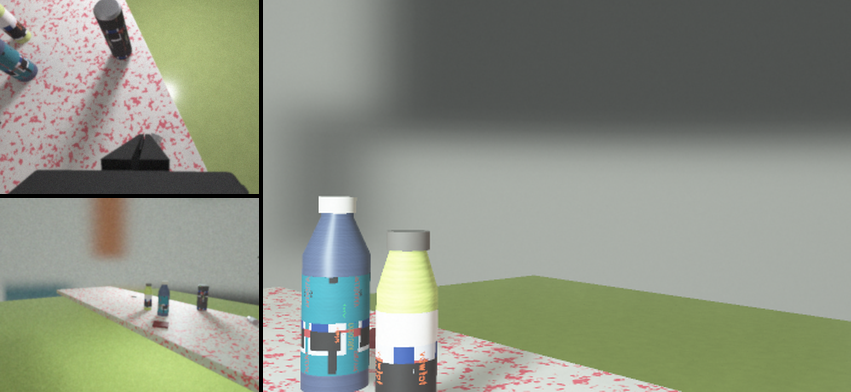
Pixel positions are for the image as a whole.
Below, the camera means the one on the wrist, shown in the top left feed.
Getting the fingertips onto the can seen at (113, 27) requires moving 7.0 cm left, 14.5 cm up and 18.8 cm forward.
